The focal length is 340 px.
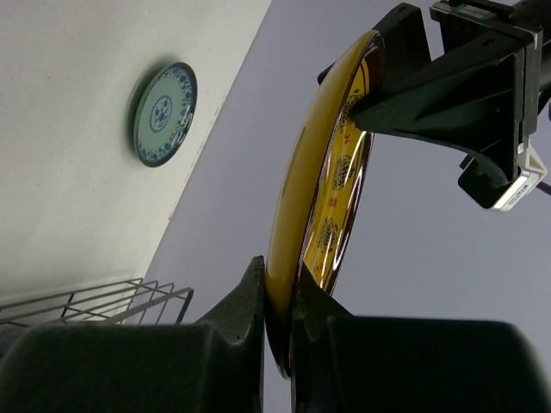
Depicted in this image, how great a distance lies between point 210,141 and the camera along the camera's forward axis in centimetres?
69.5

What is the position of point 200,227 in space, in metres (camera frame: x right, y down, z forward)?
(-0.160, 0.038, 0.681)

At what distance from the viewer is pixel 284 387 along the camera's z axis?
2.105 feet

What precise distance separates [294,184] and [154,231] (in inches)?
22.65

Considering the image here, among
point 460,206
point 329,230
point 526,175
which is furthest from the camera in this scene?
point 460,206

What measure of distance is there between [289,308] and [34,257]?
376 millimetres

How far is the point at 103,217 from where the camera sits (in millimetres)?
450

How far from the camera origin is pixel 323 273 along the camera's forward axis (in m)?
0.211

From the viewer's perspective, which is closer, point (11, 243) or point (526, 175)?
point (526, 175)

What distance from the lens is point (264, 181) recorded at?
686 millimetres

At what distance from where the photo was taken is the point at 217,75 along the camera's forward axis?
0.611m

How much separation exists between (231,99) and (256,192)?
0.202m

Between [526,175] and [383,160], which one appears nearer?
[526,175]

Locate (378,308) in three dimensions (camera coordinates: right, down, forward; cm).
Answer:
(19.0, 19.2, 65.0)

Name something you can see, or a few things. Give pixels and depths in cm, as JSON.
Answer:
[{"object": "dish rack", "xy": [86, 302], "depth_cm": 49.3}, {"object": "teal-patterned plate", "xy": [164, 112], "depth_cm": 47.9}, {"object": "held plate", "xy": [302, 199], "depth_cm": 10.2}]

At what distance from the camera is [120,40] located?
34.5cm

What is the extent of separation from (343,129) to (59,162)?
297 mm

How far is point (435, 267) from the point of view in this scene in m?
0.647
